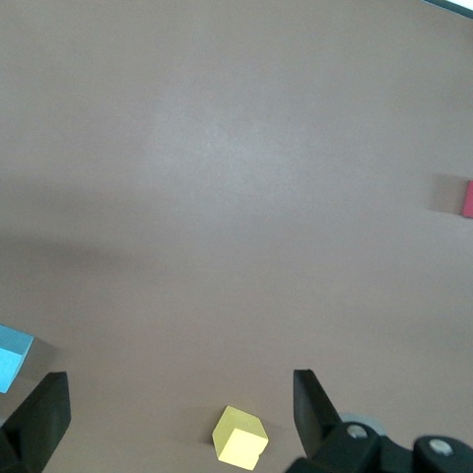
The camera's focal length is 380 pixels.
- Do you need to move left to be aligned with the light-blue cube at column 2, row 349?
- yep
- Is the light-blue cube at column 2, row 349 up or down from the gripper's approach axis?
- Down.
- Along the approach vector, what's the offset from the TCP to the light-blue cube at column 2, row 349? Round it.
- Approximately 0.33 m.
